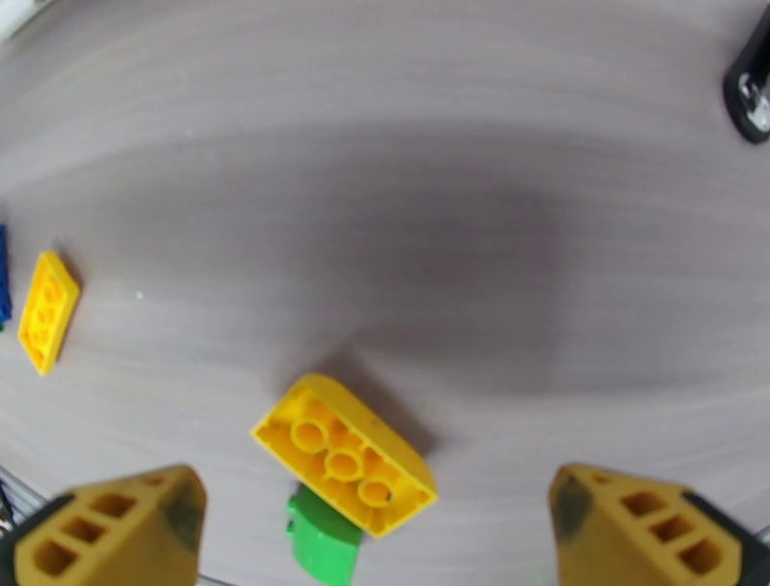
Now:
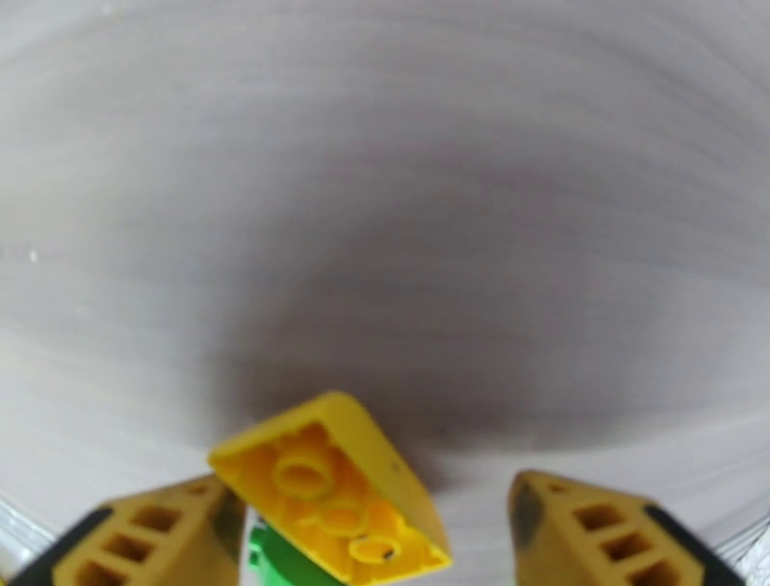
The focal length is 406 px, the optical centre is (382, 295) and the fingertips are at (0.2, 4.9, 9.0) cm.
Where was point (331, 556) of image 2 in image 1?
[348, 503]
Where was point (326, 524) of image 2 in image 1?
[336, 472]
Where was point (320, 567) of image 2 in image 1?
[344, 516]
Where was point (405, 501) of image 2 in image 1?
[386, 445]
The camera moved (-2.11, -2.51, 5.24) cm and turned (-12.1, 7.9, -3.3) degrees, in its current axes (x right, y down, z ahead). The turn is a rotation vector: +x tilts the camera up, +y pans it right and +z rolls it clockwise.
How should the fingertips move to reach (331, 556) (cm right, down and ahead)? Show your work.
Match in image 1: (348, 503)
Lens distortion: too large to triangulate
Depth by eye: about 8.7 cm
Right of the camera: about -1.3 cm
Down from the camera: about 6.7 cm
From the fingertips = (right, down, depth) - fingertips = (-1.3, 6.7, 8.7) - (0.2, 4.9, 9.0) = (-1.5, 1.8, -0.3) cm
Would closing now pinch that exact spot? maybe
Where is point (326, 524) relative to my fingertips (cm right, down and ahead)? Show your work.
Match in image 1: (336, 472)
Lens distortion: too large to triangulate
Depth by eye: about 8.0 cm
Right of the camera: about -1.3 cm
Down from the camera: about 5.2 cm
From the fingertips = (right, down, depth) - fingertips = (-1.3, 5.2, 8.0) - (0.2, 4.9, 9.0) = (-1.5, 0.3, -1.0) cm
Would closing now pinch that exact spot? yes
